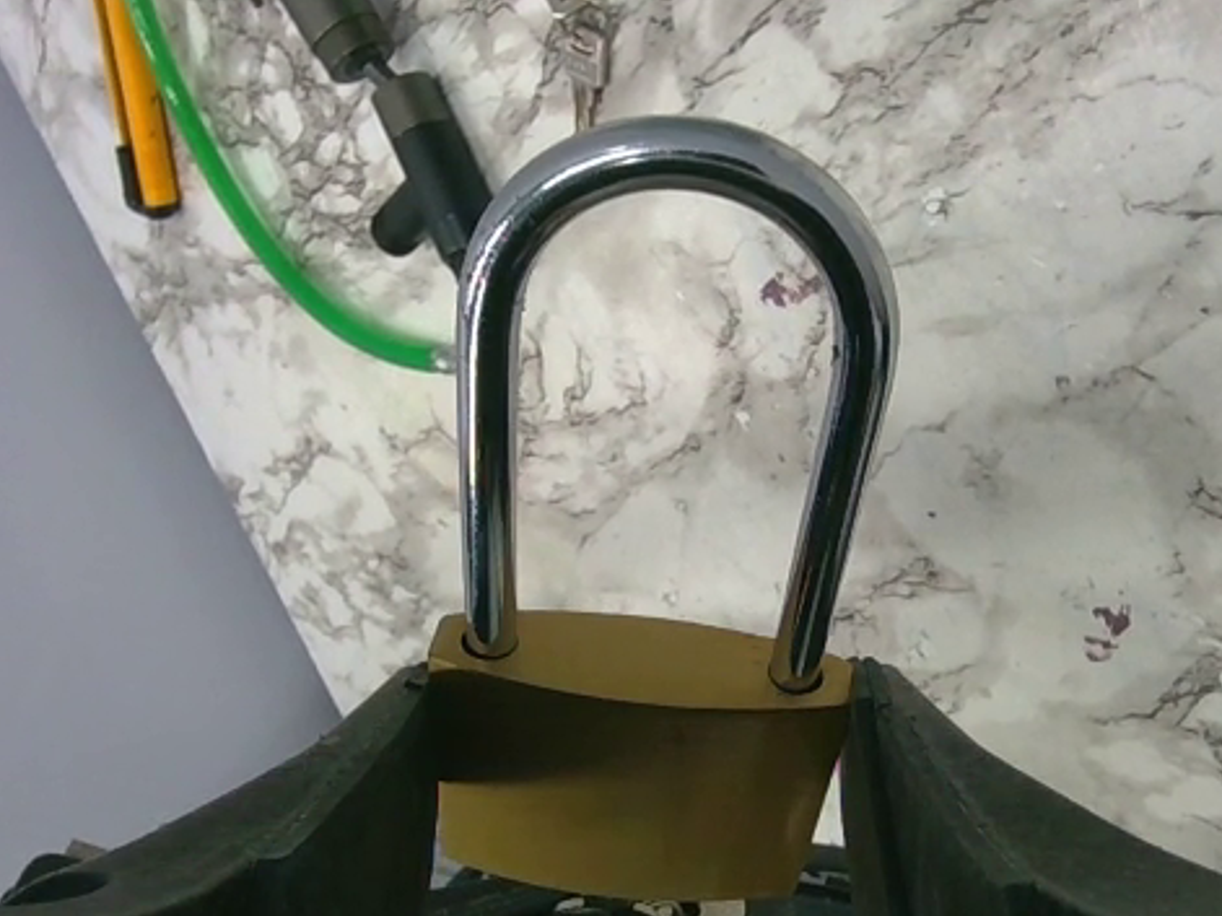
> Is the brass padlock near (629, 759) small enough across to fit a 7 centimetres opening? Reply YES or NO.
YES
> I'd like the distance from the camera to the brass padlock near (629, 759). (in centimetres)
I'd say 13.4 centimetres.
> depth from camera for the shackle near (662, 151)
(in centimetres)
The camera is 9.8 centimetres from the shackle near (662, 151).
